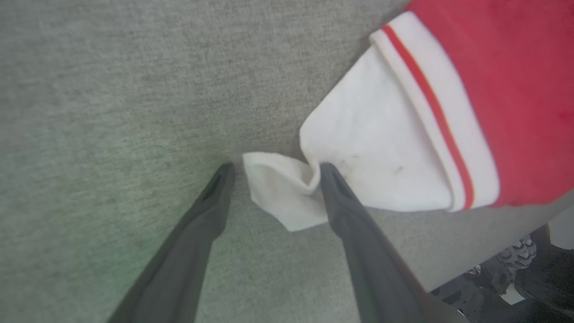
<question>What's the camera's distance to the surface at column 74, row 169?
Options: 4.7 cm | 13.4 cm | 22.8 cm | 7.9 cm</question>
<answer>7.9 cm</answer>
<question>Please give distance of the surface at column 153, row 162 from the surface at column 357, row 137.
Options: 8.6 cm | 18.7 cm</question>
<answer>8.6 cm</answer>
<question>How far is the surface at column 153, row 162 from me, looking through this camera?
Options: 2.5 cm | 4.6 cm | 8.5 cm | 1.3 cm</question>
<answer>8.5 cm</answer>
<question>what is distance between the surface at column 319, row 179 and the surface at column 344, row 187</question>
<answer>1.4 cm</answer>
